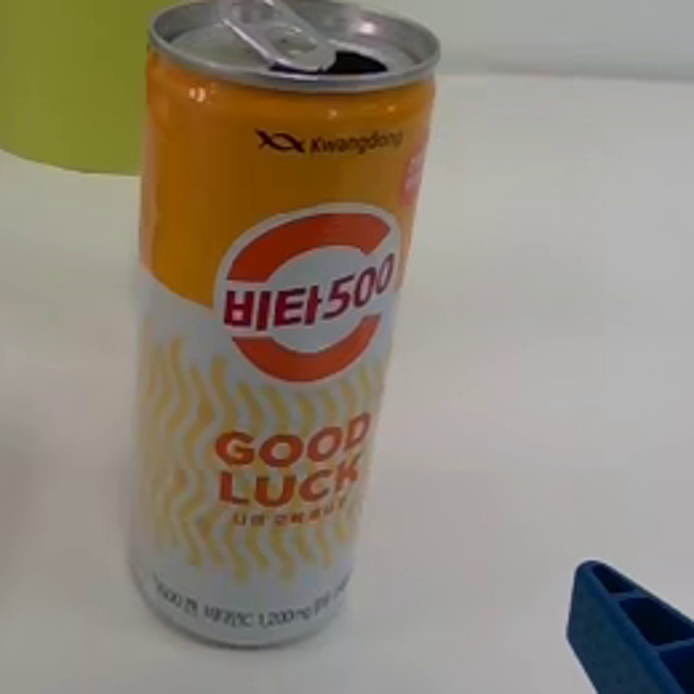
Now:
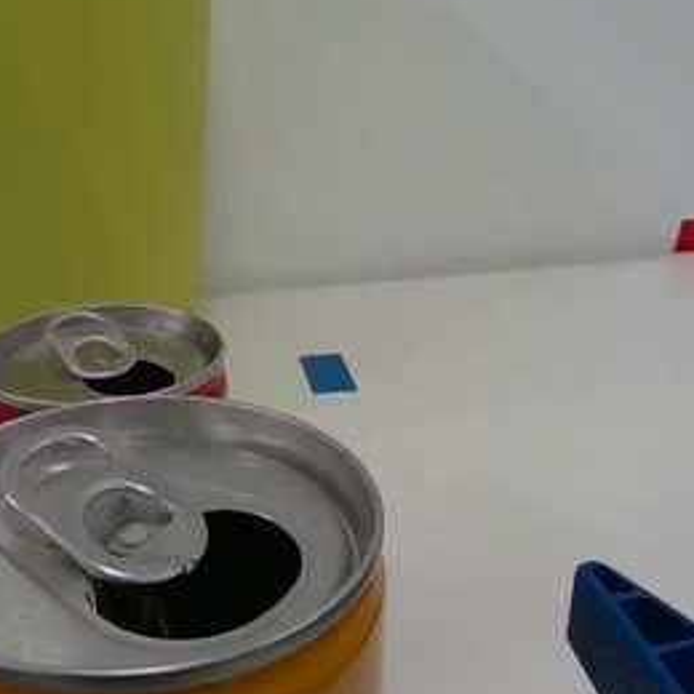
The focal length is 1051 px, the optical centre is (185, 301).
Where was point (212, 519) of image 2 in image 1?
[338, 52]
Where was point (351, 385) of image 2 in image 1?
hidden
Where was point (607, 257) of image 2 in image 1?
[674, 79]
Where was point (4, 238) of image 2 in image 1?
out of view
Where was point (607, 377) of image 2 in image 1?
[645, 167]
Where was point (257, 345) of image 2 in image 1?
hidden
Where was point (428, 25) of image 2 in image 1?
out of view
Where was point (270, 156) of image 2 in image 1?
out of view
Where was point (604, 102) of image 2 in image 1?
out of view
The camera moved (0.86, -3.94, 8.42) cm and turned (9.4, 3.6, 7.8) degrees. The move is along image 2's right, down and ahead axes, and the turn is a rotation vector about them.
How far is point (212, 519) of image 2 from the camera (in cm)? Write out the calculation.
Match in image 1: (338, 52)
Lens distortion: small
Corrected for the turn = (338, 52) rotated by (-9.4, -3.6, -7.8) degrees = (246, 216)
Parallax in y = 216 - 519 = -303 px
Pixels from centre = 216 - 301 = -85 px
Depth = (focal length * move down - pixels from centre * move ahead) / parallax = (1051 * (-3.94) - (-85) * 8.42) / (-303) = (-4140.94 - (-715.7)) / (-303) = -3425.24 / (-303) = 11.3 cm
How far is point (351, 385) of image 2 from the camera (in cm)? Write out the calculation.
Match in image 1: hidden, so can't triangulate
Depth: about 43.5 cm
